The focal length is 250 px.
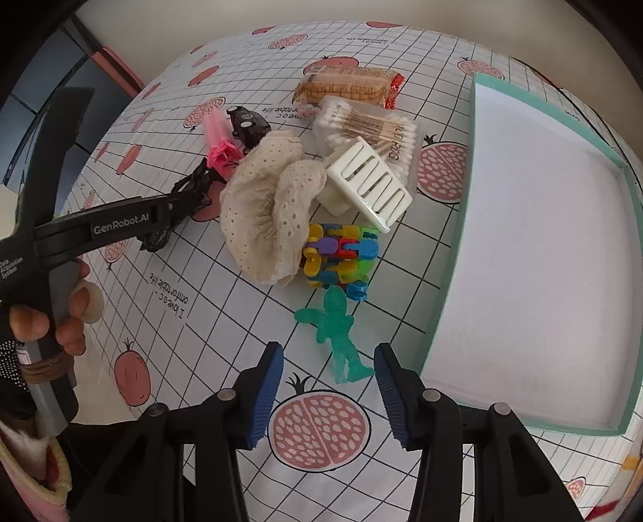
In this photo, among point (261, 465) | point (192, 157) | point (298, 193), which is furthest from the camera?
point (192, 157)

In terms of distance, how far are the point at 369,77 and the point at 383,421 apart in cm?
26.3

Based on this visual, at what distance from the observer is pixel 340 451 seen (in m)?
0.135

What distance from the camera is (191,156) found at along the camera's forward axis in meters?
0.231

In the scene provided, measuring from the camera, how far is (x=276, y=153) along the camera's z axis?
138mm

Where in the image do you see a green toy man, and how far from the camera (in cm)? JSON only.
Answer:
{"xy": [339, 333], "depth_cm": 13.2}

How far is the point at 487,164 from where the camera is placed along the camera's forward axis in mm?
151

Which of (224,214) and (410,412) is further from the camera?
(224,214)

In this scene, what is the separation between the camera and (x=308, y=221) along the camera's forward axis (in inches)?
4.78

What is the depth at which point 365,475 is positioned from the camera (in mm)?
128

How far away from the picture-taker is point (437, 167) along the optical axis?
163mm

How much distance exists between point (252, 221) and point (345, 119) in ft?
0.318

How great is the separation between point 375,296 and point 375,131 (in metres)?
0.115

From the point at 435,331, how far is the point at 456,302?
2.5 cm

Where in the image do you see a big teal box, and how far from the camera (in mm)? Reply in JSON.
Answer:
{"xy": [453, 257], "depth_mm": 137}

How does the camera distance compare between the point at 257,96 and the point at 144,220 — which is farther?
the point at 257,96

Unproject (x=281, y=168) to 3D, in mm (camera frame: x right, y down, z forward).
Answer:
(-27, -71, 140)

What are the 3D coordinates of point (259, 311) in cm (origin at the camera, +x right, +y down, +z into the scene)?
(-4.7, 2.0, 16.8)

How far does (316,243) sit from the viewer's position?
0.129 m
